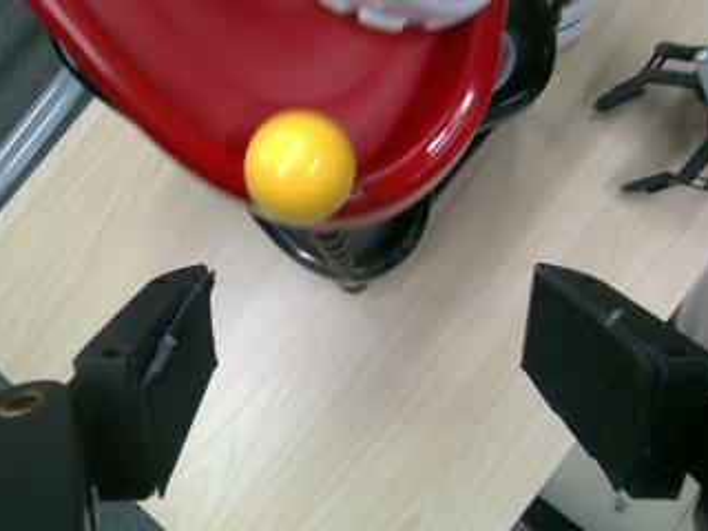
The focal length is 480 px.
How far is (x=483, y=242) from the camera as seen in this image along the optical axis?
47.5 cm

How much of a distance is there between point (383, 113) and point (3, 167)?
1.253m

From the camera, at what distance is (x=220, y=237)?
0.482 metres

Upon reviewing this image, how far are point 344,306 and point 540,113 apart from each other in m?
0.273

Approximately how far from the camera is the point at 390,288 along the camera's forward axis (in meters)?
0.472

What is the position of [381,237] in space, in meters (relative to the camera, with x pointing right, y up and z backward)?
(0.021, 0.022, -0.377)

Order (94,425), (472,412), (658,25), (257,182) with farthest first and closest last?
(658,25) > (472,412) > (257,182) > (94,425)

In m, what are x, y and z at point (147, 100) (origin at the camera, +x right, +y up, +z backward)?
(-0.061, 0.049, -0.137)

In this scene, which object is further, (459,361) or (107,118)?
(107,118)

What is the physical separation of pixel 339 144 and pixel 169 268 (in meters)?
0.397

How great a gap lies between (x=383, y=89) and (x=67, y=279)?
17.56 inches

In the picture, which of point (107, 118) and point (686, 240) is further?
point (107, 118)

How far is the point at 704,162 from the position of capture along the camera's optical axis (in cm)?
42.7

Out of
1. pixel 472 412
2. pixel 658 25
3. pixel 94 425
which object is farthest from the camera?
pixel 658 25

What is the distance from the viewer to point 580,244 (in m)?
0.471

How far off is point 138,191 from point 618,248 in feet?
1.583

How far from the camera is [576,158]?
18.93 inches

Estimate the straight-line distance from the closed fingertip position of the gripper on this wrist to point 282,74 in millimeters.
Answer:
93

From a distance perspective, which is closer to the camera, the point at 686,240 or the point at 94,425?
the point at 94,425

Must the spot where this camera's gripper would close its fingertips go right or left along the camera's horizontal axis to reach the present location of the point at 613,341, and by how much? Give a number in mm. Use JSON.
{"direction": "right", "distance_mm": 36}

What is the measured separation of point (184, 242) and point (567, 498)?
0.498m

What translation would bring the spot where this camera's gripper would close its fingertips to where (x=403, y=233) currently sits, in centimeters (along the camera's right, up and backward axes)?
(3.5, 3.1, -26.1)

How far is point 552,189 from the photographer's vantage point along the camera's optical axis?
0.478 m

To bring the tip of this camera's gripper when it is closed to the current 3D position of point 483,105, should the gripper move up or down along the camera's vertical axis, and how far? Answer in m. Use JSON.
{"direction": "up", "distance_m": 0.061}

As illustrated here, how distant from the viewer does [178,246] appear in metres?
0.483

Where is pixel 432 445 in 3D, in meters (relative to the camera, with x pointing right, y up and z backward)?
(0.073, -0.169, -0.455)

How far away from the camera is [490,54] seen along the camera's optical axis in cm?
16.6
